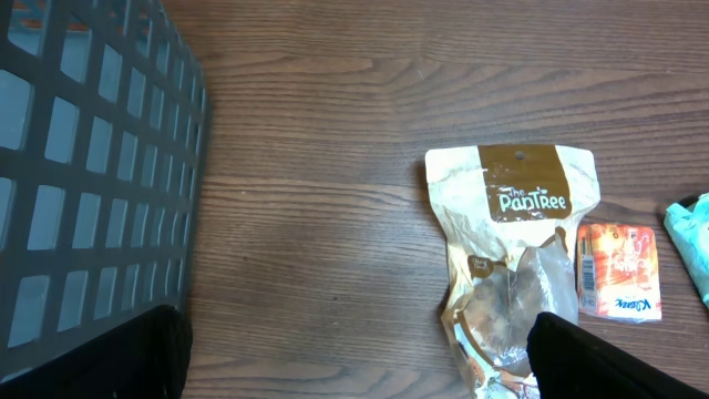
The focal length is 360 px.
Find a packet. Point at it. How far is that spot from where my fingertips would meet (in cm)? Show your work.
Where the fingertips would meet: at (352, 328), depth ≈ 9.5 cm
Packet: at (618, 275), depth ≈ 28.9 cm
Ahead = object depth - fingertip depth = 28.9 - 9.5 = 19.4 cm
Right of the fingertips ≈ 21.4 cm
Down from the fingertips ≈ 2.7 cm
Total distance = sqrt(ahead^2 + right^2 + down^2) = sqrt(19.4^2 + 21.4^2 + 2.7^2) = 29.0 cm
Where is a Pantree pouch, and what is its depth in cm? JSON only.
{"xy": [513, 193], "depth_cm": 28.1}
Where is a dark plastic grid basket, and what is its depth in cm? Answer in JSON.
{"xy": [106, 106], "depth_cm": 17.6}
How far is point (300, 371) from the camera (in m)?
0.314
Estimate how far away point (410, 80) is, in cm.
34.3
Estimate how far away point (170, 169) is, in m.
0.256
